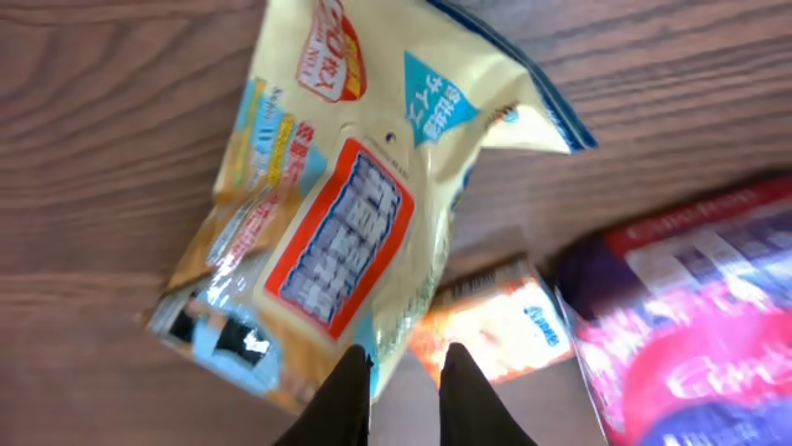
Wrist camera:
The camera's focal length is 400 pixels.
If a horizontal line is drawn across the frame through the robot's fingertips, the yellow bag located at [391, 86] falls above it.
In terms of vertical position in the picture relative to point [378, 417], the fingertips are further up.
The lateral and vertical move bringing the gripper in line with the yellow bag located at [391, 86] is 0.001 m left and 0.054 m up.
